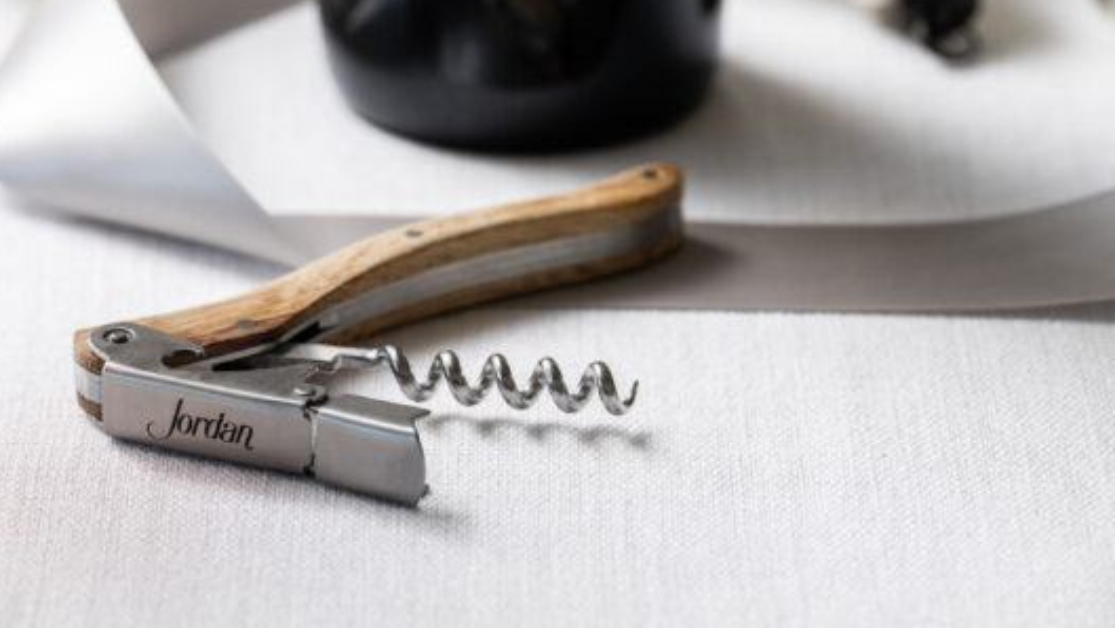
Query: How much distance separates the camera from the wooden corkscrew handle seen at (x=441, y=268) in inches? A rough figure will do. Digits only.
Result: 25
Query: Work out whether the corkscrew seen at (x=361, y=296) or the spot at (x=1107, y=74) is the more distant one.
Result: spot at (x=1107, y=74)
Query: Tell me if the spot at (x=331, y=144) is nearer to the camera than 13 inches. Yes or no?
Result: no
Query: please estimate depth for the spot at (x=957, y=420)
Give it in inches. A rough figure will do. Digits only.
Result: 23
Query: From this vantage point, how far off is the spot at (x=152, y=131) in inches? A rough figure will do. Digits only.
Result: 26
